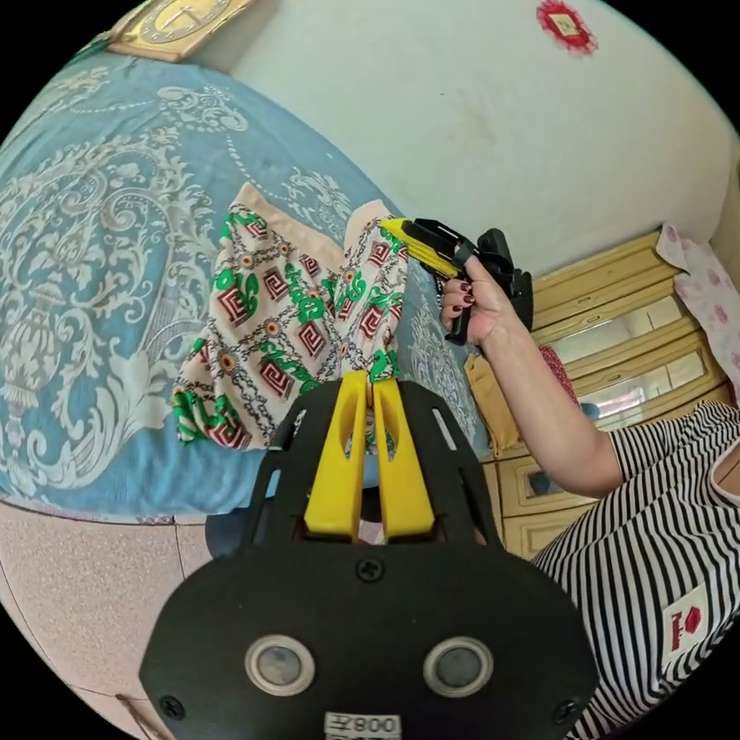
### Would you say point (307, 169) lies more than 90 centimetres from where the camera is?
nope

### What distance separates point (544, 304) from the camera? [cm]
I'd estimate 167 centimetres.

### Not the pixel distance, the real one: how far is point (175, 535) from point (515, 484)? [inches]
I get 84 inches.

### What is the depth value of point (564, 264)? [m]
About 1.61 metres.

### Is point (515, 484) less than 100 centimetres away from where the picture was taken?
nope

